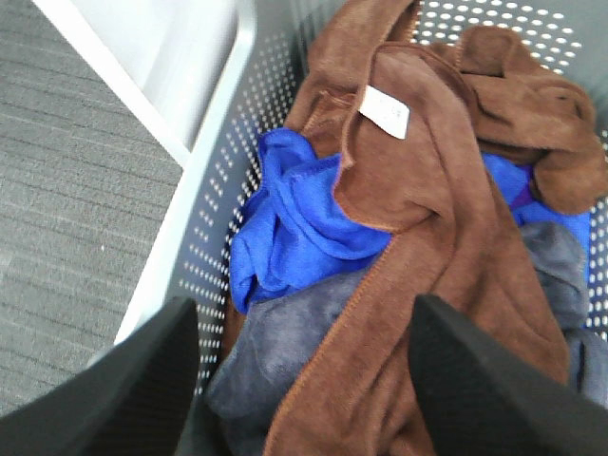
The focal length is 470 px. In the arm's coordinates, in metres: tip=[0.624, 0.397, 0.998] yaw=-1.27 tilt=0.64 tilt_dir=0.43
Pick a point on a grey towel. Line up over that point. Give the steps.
Grey towel: at (276, 356)
Where the gripper would land: (322, 334)
Error right in the image ≈ -0.028 m
Error up in the image ≈ -0.013 m
Image right, in the arm's axes = (cos(yaw), sin(yaw)) = (cos(-1.27), sin(-1.27)) = (0.296, -0.955)
Image up, in the arm's axes = (-sin(yaw), cos(yaw)) = (0.955, 0.296)
Move = error right · image right + error up · image up = -0.028 · (0.296, -0.955) + (-0.013) · (0.955, 0.296) = (-0.021, 0.023) m
New position = tip + move = (0.624, 0.397) + (-0.021, 0.023) = (0.603, 0.420) m
Distance to move = √((-0.021)² + 0.023²) = 0.031 m
Lined up already (within 0.02 m)? 0.031 ≥ 0.02, so no
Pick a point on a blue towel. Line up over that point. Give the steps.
Blue towel: at (295, 223)
Where the gripper would land: (322, 334)
Error right in the image ≈ -0.018 m
Error up in the image ≈ 0.073 m
Image right, in the arm's axes = (cos(yaw), sin(yaw)) = (cos(-1.27), sin(-1.27)) = (0.296, -0.955)
Image up, in the arm's axes = (-sin(yaw), cos(yaw)) = (0.955, 0.296)
Move = error right · image right + error up · image up = -0.018 · (0.296, -0.955) + 0.073 · (0.955, 0.296) = (0.064, 0.039) m
New position = tip + move = (0.624, 0.397) + (0.064, 0.039) = (0.688, 0.436) m
Distance to move = √(0.064² + 0.039²) = 0.075 m
Lined up already (within 0.02 m)? 0.075 ≥ 0.02, so no
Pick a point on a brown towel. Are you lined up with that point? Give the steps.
Brown towel: at (427, 210)
Where the gripper would land: (322, 334)
Error right in the image ≈ 0.064 m
Error up in the image ≈ 0.072 m
Image right, in the arm's axes = (cos(yaw), sin(yaw)) = (cos(-1.27), sin(-1.27)) = (0.296, -0.955)
Image up, in the arm's axes = (-sin(yaw), cos(yaw)) = (0.955, 0.296)
Move = error right · image right + error up · image up = 0.064 · (0.296, -0.955) + 0.072 · (0.955, 0.296) = (0.088, -0.040) m
New position = tip + move = (0.624, 0.397) + (0.088, -0.040) = (0.712, 0.357) m
Distance to move = √(0.088² + (-0.040)²) = 0.097 m
Lined up (within 0.02 m)? 0.097 ≥ 0.02, so no
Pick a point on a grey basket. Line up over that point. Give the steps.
Grey basket: at (242, 142)
Where the gripper would land: (322, 334)
Error right in the image ≈ -0.054 m
Error up in the image ≈ 0.124 m
Image right, in the arm's axes = (cos(yaw), sin(yaw)) = (cos(-1.27), sin(-1.27)) = (0.296, -0.955)
Image up, in the arm's axes = (-sin(yaw), cos(yaw)) = (0.955, 0.296)
Move = error right · image right + error up · image up = -0.054 · (0.296, -0.955) + 0.124 · (0.955, 0.296) = (0.102, 0.088) m
New position = tip + move = (0.624, 0.397) + (0.102, 0.088) = (0.726, 0.485) m
Distance to move = √(0.102² + 0.088²) = 0.135 m
Lined up already (within 0.02 m)? 0.135 ≥ 0.02, so no
